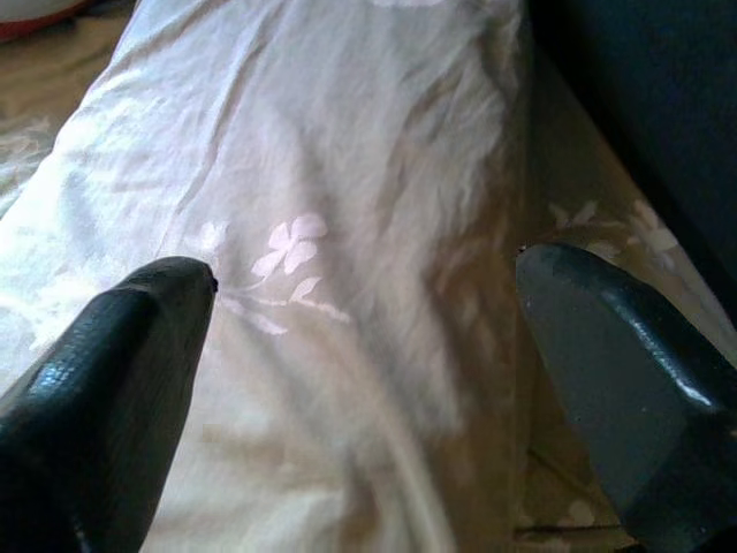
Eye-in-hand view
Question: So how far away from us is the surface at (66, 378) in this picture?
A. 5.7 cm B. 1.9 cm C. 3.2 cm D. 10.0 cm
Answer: A.

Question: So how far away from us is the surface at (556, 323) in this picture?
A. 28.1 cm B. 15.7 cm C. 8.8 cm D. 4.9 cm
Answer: C.

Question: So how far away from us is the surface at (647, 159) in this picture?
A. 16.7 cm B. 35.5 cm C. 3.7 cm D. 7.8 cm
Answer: B.

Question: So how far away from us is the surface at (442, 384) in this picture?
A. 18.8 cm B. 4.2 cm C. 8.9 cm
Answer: A.

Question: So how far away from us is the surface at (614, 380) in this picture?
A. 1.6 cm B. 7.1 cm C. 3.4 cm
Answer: B.

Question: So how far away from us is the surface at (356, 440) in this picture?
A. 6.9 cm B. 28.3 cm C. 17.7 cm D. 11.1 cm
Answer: C.

